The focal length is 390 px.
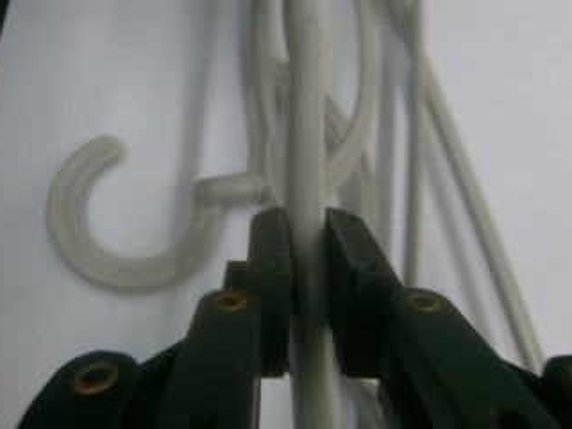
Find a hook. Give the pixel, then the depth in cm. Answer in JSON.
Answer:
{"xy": [111, 260], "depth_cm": 14.4}

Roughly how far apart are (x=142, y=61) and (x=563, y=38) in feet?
0.853

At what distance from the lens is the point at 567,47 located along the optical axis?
0.255m

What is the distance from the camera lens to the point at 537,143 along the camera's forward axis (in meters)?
0.229

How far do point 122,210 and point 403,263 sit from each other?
0.127 meters

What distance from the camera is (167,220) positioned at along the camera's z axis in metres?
0.155

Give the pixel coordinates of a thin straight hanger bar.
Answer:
[304, 115]

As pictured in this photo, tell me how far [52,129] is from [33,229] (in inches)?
1.59

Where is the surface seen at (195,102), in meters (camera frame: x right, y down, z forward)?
(-0.040, -0.049, 0.170)

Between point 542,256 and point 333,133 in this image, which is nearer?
point 333,133

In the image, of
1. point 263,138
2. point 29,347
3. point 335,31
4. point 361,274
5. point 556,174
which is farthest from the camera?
point 556,174

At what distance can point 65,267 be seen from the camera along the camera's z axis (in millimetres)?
140

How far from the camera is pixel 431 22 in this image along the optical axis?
22.4 centimetres

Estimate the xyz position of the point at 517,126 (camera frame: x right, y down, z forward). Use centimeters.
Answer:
(13.2, -5.0, 22.7)

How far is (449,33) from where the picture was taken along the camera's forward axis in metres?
0.226

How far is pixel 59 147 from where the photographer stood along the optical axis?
0.485ft

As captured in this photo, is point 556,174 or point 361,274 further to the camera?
point 556,174

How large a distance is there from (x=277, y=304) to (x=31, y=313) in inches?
4.28

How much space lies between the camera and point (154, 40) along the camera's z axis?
0.556 feet
